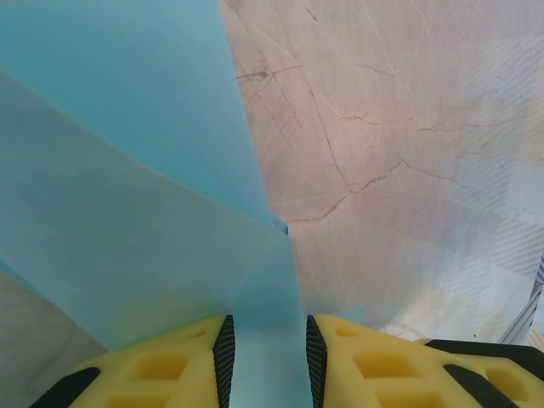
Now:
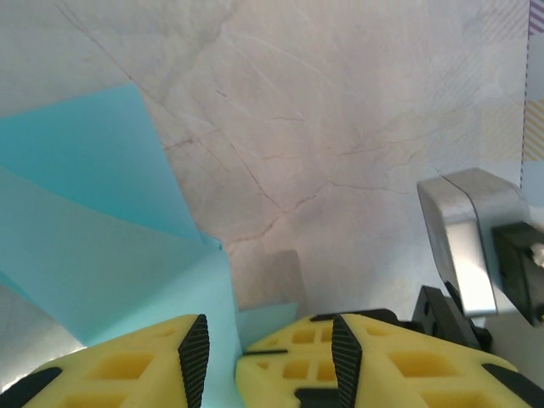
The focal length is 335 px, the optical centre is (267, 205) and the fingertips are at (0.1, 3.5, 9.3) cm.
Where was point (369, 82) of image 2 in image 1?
[466, 42]
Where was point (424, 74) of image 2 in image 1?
[517, 48]
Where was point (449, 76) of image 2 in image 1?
[537, 57]
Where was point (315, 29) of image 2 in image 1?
out of view
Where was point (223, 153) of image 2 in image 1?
[300, 101]
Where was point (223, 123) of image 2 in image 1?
[306, 58]
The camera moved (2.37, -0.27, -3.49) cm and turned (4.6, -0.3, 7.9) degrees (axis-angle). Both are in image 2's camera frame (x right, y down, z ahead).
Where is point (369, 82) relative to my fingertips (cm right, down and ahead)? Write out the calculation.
Match in image 1: (466, 42)
Lens distortion: small
Corrected for the turn = (466, 42) rotated by (-4.6, 0.3, -7.9) degrees = (439, 49)
Disparity in x = 439 − 369 = 70 px
Pixels from centre = 439 − 267 = 172 px
Depth = (focal length × move right − pixels from centre × move ahead) ÷ disparity = (335 × 2.37 − 172 × (-3.49)) ÷ 70 = (793.95 − (-600.28)) ÷ 70 = 1394.23 ÷ 70 = 19.9 cm
Right of the camera = (x − centre x) × depth ÷ focal length = (369 − 267) × 19.9 ÷ 335 = 6.1 cm
Down from the camera = (y − centre y) × depth ÷ focal length = (82 − 205) × 19.9 ÷ 335 = -7.3 cm
From the fingertips = (right, down, depth) − fingertips = (6.1, -7.3, 19.9) − (0.1, 3.5, 9.3) = (6.0, -10.8, 10.6) cm
Would closing now pinch that exact spot? no
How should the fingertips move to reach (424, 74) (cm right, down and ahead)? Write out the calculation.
Match in image 1: (517, 48)
Lens distortion: small
Corrected for the turn = (517, 48) rotated by (-4.6, 0.3, -7.9) degrees = (489, 48)
Disparity in x = 489 − 424 = 65 px
Pixels from centre = 489 − 267 = 222 px
Depth = (focal length × move right − pixels from centre × move ahead) ÷ disparity = (335 × 2.37 − 222 × (-3.49)) ÷ 65 = (793.95 − (-774.78)) ÷ 65 = 1568.73 ÷ 65 = 24.1 cm
Right of the camera ≈ 11.5 cm
Down from the camera ≈ -9.6 cm
From the fingertips = (right, down, depth) − fingertips = (11.5, -9.6, 24.1) − (0.1, 3.5, 9.3) = (11.4, -13.1, 14.8) cm
Would closing now pinch that exact spot? no
